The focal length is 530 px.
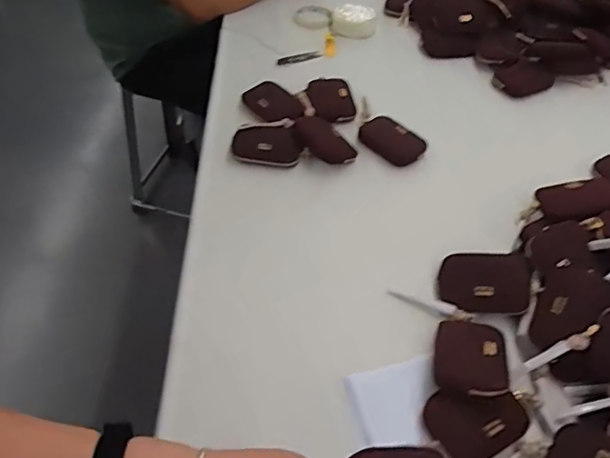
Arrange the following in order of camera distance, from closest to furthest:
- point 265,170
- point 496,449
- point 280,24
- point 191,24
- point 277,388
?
1. point 496,449
2. point 277,388
3. point 265,170
4. point 280,24
5. point 191,24

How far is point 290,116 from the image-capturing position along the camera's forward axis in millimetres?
937

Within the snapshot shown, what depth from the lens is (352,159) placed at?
0.900 m

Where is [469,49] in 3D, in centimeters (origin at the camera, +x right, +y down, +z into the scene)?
(35.7, -38.9, 112.8)

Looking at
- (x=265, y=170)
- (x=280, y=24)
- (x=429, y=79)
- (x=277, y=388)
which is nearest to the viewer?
(x=277, y=388)

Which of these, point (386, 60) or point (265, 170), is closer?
point (265, 170)

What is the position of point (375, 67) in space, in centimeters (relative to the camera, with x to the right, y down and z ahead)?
(15.1, -34.6, 112.0)

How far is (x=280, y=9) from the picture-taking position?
1.279 meters

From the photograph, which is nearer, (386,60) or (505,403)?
(505,403)

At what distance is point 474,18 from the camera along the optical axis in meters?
1.148

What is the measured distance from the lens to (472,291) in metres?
0.698

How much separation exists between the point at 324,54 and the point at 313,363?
73.5 cm

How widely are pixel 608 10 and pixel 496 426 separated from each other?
3.345 ft

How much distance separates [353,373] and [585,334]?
0.274 metres

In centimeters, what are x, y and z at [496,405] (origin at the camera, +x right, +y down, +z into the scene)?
(21.0, 19.2, 59.0)

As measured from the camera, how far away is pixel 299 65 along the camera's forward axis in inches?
43.93

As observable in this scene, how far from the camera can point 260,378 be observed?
663 mm

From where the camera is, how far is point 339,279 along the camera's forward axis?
725 millimetres

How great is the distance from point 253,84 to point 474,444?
2.398ft

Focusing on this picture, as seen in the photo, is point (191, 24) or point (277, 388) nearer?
point (277, 388)

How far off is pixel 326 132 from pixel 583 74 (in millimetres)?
590

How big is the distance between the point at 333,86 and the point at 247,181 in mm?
292

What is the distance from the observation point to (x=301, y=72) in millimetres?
1089
